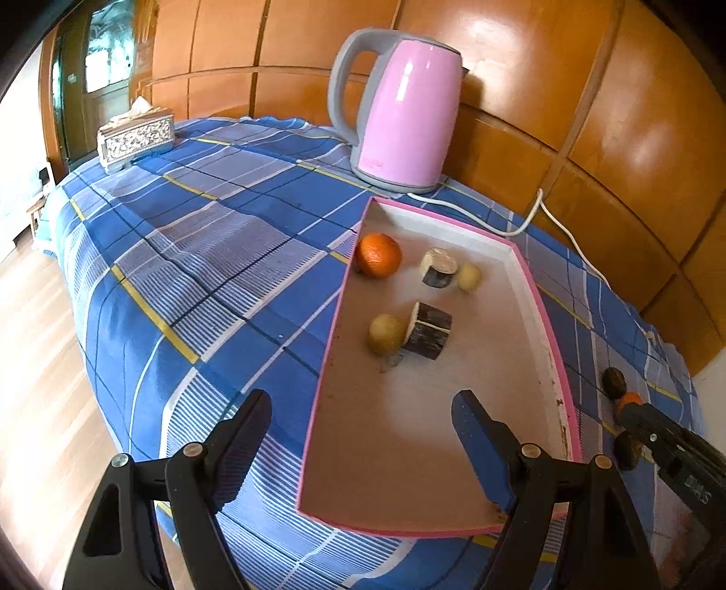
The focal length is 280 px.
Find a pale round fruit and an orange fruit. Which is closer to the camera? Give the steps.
Pale round fruit: at (386, 330), depth ~ 18.3 cm
Orange fruit: at (379, 254), depth ~ 22.2 cm
Depths: 18.3 < 22.2
Closer: pale round fruit
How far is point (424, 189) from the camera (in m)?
0.380
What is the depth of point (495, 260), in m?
0.311
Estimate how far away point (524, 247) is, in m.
0.378
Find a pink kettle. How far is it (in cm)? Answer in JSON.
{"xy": [409, 103], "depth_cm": 28.1}
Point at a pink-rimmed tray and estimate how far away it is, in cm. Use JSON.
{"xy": [386, 465], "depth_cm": 14.6}
